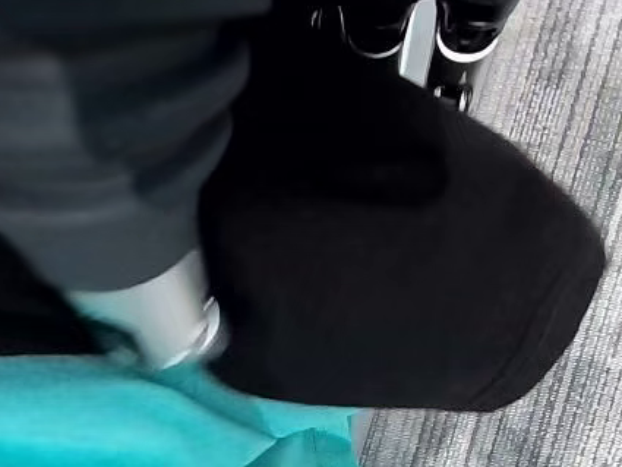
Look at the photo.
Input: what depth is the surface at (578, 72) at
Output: 0.343 m.
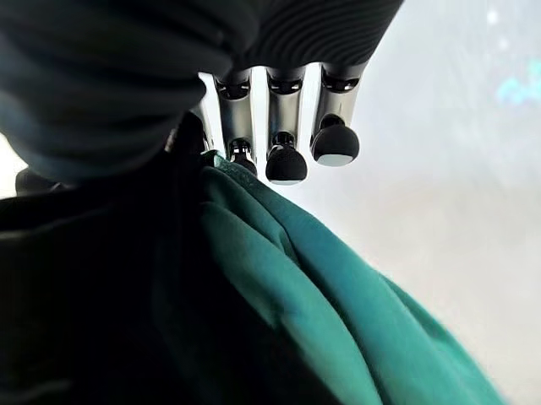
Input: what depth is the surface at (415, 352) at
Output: 0.069 m.
